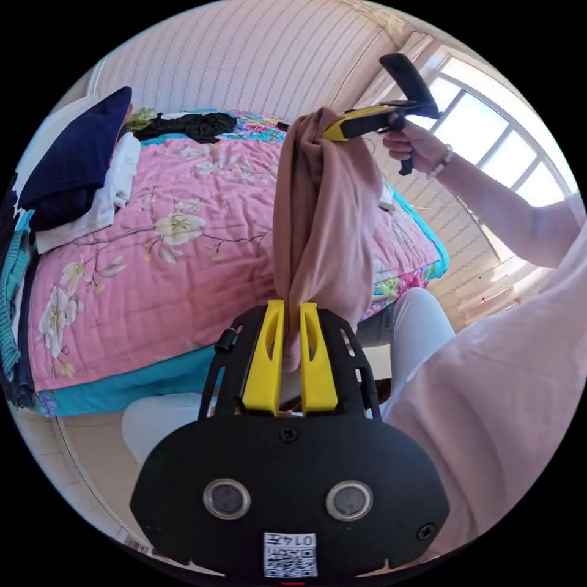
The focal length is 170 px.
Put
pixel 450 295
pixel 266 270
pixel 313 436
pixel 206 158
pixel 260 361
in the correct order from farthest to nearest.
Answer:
pixel 450 295 > pixel 206 158 > pixel 266 270 > pixel 260 361 > pixel 313 436

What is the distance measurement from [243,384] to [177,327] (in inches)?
8.60

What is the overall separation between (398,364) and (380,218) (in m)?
0.56

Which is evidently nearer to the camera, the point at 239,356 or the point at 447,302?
the point at 239,356

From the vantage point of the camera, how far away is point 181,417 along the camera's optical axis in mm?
183

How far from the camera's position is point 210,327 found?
0.24 meters

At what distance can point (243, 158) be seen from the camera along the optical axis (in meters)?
0.48

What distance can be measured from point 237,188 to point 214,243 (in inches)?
8.99

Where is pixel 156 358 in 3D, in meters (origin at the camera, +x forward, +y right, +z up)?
(0.197, -0.208, -0.087)

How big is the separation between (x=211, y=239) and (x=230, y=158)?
0.42m

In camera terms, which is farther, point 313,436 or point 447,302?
point 447,302

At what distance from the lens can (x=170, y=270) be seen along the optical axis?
0.790ft

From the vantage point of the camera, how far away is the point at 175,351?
0.21 m

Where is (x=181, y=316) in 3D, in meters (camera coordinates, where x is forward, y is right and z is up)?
(0.227, -0.174, -0.025)

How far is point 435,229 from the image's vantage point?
4.319 ft

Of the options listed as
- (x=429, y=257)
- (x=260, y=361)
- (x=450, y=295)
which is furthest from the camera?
(x=450, y=295)

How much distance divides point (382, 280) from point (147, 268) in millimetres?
550

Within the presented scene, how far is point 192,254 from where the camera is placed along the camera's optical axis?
269mm

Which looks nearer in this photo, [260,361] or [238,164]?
[260,361]

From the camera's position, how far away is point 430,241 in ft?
2.68

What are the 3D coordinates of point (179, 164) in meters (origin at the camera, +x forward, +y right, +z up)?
(0.360, -0.367, 0.425)

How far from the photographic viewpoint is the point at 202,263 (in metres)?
0.27

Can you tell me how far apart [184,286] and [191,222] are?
0.14 metres
